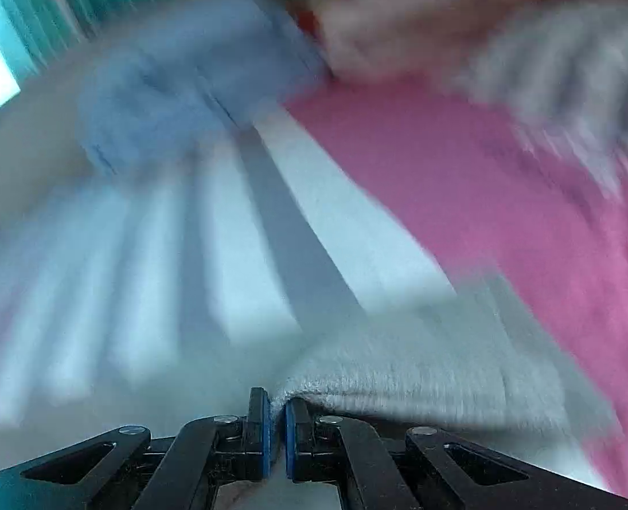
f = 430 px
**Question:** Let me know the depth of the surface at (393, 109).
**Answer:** ~0.573m.

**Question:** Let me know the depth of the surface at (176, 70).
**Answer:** ~0.746m.

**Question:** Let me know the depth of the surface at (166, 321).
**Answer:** ~0.379m.

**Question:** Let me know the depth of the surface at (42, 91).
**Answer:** ~1.395m.

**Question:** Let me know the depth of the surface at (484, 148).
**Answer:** ~0.408m.

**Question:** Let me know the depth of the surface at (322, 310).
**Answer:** ~0.310m.

